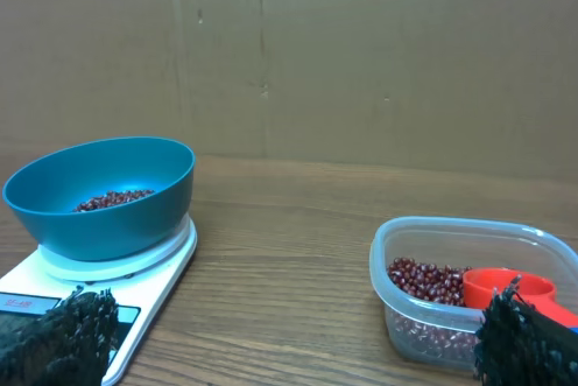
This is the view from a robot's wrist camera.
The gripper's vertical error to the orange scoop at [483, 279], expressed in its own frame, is 5 in down.
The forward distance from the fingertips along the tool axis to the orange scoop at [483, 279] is 7 in.
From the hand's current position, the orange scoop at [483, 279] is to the right.
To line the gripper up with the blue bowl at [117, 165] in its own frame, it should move 9 in to the left and 4 in down.
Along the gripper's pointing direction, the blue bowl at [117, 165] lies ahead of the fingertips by 13 in.
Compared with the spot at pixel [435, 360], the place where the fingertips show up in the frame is higher.
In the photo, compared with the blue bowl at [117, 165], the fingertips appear lower.
